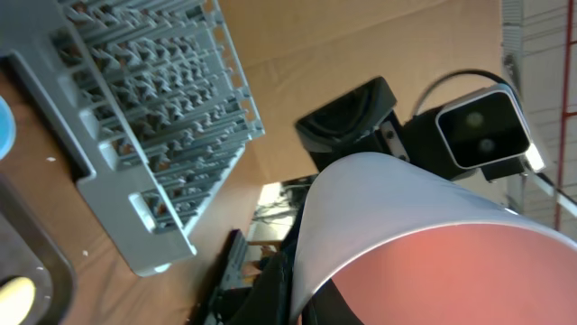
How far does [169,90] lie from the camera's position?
564 millimetres

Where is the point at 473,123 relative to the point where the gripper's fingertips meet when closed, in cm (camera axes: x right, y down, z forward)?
(11.2, -5.8, 8.2)

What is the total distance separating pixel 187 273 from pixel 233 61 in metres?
0.503

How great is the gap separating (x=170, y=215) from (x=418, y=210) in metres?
0.353

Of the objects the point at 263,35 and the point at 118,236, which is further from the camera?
the point at 263,35

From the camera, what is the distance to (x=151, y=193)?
1.189 feet

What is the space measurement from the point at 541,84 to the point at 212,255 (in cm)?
339.9

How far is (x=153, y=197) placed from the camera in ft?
1.207

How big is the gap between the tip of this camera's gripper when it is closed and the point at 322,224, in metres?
0.018

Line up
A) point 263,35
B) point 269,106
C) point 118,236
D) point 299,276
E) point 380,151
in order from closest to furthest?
point 299,276 < point 380,151 < point 118,236 < point 263,35 < point 269,106

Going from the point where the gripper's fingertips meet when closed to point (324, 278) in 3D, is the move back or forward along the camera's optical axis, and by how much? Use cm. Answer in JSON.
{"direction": "back", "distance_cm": 2.7}

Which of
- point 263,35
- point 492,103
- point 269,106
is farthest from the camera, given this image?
point 269,106

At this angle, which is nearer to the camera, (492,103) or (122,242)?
(492,103)

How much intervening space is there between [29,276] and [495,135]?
41.7cm

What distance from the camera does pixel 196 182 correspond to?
0.554m

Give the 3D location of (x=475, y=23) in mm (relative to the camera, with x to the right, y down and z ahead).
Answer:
(496, -377, 779)

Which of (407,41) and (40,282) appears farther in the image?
(407,41)

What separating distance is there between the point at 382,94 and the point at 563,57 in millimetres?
3502

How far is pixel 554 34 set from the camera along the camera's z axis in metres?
2.524

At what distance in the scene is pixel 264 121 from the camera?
3.129ft

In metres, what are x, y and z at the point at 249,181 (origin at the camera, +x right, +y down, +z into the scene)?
(-0.130, 0.054, 0.911)

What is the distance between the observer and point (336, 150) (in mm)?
192

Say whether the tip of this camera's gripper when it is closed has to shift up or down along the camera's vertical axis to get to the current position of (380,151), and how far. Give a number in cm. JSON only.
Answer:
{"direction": "up", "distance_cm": 4.2}

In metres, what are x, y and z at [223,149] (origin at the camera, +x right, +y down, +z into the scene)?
(-0.154, -0.032, 0.664)

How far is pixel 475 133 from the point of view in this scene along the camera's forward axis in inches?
7.03

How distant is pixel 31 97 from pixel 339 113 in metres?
0.361

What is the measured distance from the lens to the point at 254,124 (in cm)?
79.4
